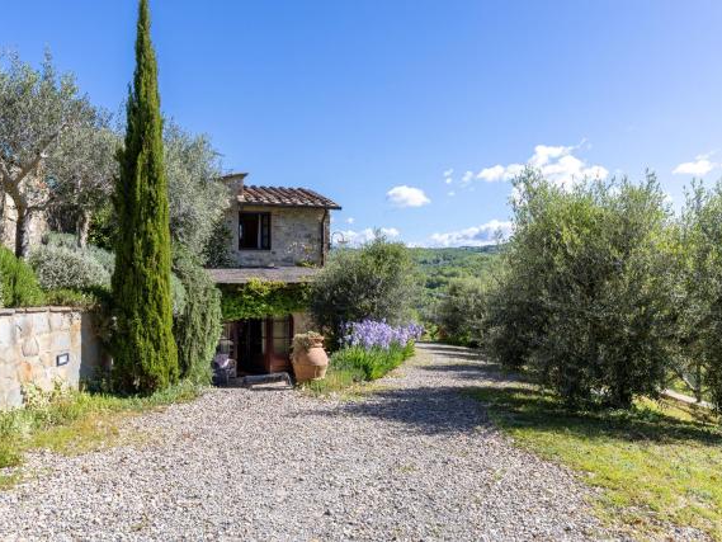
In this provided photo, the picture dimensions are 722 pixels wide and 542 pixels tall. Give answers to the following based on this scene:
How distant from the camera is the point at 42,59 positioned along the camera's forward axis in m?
8.73

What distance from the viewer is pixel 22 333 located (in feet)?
22.5

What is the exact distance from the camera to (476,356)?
18859mm

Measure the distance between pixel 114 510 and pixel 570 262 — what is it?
24.6 feet

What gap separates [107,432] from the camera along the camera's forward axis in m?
6.32

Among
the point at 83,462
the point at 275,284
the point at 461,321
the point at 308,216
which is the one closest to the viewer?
the point at 83,462

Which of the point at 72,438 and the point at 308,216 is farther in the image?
the point at 308,216

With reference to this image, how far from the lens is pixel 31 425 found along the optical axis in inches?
243

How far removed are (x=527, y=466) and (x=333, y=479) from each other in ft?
7.05

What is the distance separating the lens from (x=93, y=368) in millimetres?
8542

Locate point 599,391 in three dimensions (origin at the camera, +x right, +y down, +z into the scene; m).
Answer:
(4.06, 2.06, 8.47)

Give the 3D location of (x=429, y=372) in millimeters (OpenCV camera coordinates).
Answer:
(1805, 2687, 13004)

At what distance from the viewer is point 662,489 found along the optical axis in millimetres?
4829

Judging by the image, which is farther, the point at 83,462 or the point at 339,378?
the point at 339,378

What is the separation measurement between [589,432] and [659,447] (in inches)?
33.4

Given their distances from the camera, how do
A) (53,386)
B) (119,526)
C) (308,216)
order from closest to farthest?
1. (119,526)
2. (53,386)
3. (308,216)

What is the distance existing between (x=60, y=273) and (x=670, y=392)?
48.4ft

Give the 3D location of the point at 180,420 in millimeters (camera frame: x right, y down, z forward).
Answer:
(-2660, 2208, 7123)

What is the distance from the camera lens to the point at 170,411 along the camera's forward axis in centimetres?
765

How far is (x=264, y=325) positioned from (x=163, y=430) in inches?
353

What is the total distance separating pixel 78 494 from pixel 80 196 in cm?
849

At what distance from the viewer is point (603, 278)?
8.18 m

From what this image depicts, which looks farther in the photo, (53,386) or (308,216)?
(308,216)
